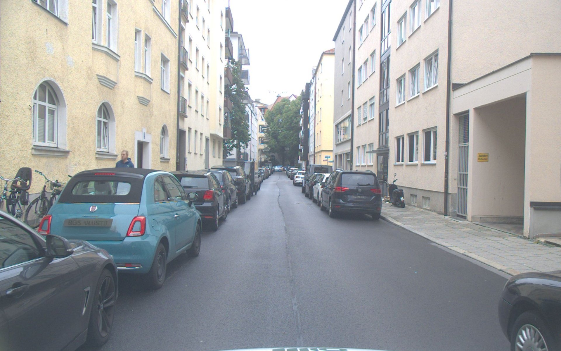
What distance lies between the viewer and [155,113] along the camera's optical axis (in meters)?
21.6

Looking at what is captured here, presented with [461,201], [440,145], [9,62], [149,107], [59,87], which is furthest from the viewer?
[149,107]

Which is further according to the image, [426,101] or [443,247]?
[426,101]

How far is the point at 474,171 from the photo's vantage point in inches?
566

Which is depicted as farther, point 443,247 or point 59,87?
point 59,87

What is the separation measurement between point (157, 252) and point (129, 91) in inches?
528

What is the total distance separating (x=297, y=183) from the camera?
1835 inches

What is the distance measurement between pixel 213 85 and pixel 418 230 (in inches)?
1173

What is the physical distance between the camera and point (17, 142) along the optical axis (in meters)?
10.2

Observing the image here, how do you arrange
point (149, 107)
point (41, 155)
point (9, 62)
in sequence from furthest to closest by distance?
1. point (149, 107)
2. point (41, 155)
3. point (9, 62)

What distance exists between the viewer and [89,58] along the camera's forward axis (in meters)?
14.0

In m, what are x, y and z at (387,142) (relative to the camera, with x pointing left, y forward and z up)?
(-5.99, 27.75, 1.69)

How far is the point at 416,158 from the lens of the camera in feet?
67.5

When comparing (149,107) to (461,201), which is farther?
(149,107)

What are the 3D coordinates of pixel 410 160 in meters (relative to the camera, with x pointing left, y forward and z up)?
(-5.71, 21.45, 0.52)

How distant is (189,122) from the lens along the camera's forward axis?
3004cm

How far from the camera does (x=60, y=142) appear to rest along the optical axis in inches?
494

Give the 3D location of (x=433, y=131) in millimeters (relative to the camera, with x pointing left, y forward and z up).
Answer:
(-5773, 18331, 1537)

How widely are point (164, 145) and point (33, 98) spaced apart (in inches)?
538

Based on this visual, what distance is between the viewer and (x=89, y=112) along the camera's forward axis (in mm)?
14106

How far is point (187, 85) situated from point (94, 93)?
49.7ft

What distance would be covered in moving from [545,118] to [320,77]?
194ft

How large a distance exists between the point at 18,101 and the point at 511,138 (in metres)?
13.3
